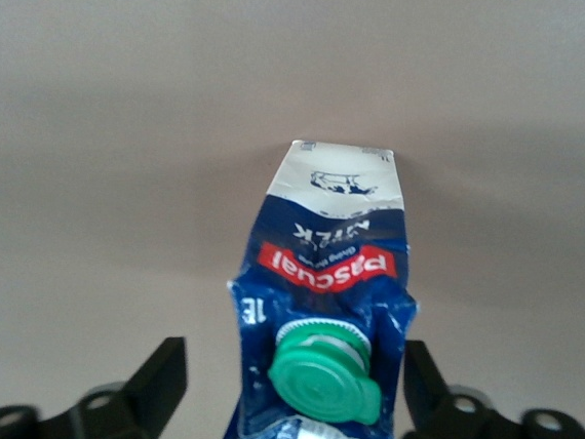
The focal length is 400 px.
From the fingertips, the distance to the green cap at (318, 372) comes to 5.1cm.
